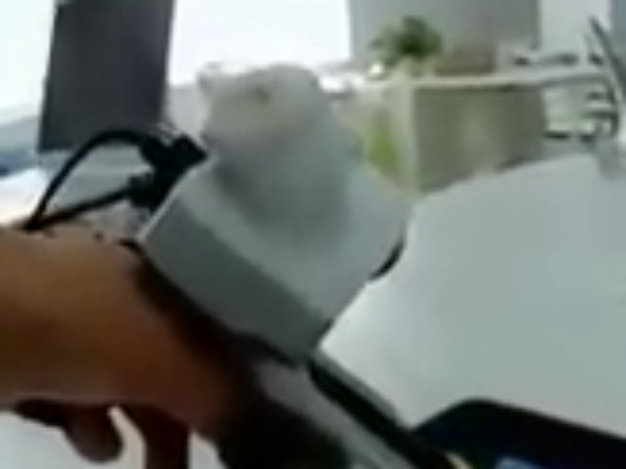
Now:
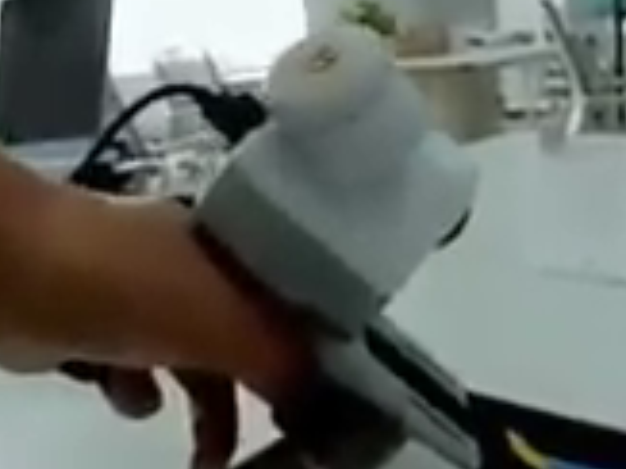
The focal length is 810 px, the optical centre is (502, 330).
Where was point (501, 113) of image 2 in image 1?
[544, 135]
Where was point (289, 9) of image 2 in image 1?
[335, 24]
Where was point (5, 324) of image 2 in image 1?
moved
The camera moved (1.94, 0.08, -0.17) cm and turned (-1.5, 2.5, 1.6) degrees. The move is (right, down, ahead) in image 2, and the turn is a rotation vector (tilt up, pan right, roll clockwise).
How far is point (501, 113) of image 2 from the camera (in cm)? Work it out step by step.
Same point in image 1: (544, 135)
Lens distortion: small
Without the rotation = (544, 135) rotated by (1.5, -2.5, -1.6) degrees = (503, 112)
Disparity in x = 503 - 501 = 2 px, too small to triangulate
Depth by eye ≈ 490.9 cm
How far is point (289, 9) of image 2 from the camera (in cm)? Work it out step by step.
Same point in image 1: (335, 24)
Lens distortion: too large to triangulate
Depth by eye ≈ 518.1 cm
